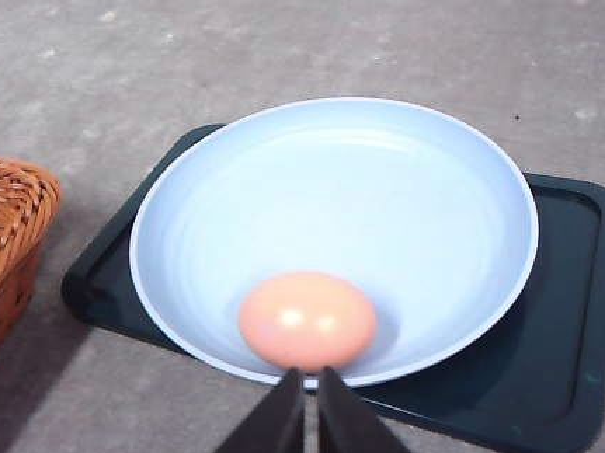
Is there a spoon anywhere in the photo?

No, there is no spoon in view.

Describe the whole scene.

A pale blue round dish holding a single pinkish-brown egg sits on a dark tray on a grey surface. Part of a woven basket shows at the left edge. The dark tips of a gripper reach in from the bottom of the photo.

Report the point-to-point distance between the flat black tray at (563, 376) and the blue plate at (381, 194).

0.135 meters.

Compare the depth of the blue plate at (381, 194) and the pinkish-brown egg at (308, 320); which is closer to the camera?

The pinkish-brown egg.

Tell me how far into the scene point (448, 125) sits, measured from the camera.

0.354 meters.

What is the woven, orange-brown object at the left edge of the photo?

It looks like a wicker basket, only partly in view.

